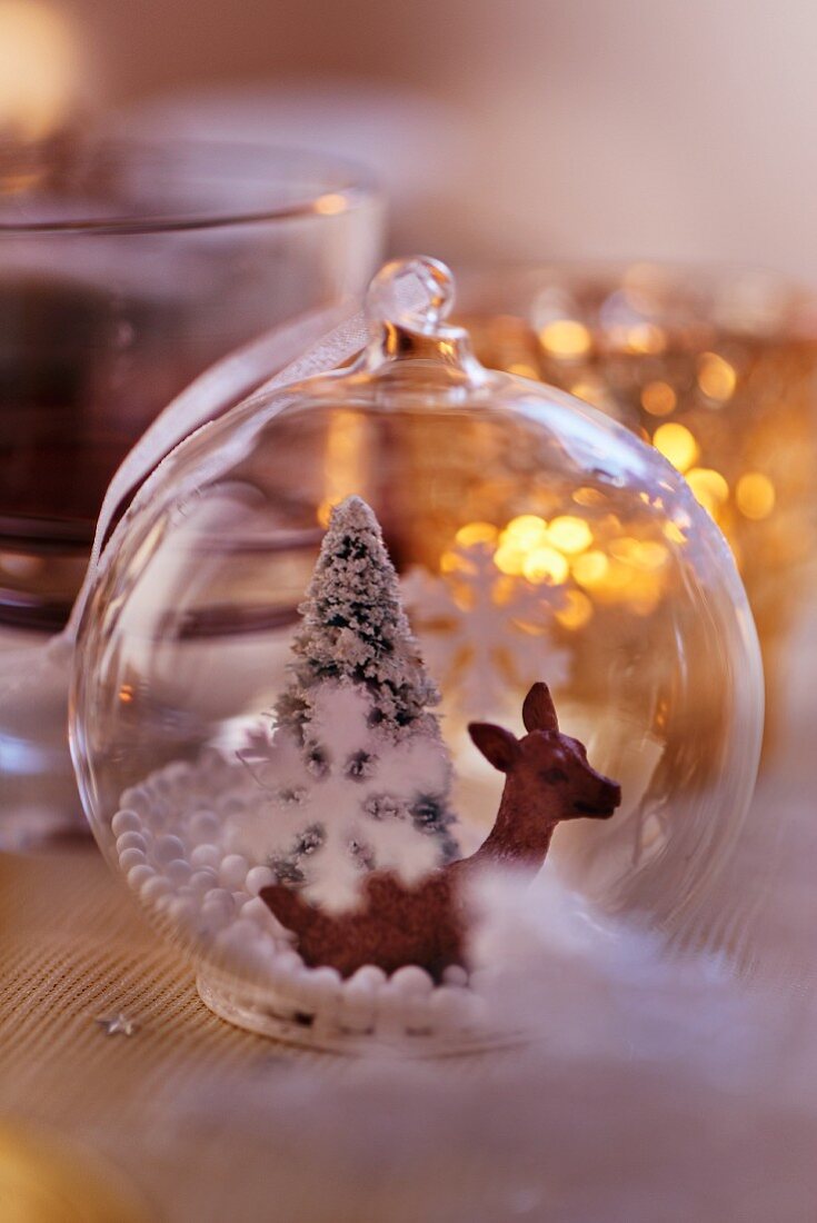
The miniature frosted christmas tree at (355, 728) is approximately 22 mm in width.
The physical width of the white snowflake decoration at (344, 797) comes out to 25 mm.
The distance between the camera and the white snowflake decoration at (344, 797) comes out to 258 mm.
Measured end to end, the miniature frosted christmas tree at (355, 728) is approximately 45 mm.
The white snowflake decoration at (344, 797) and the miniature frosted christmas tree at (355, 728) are 8 mm apart.
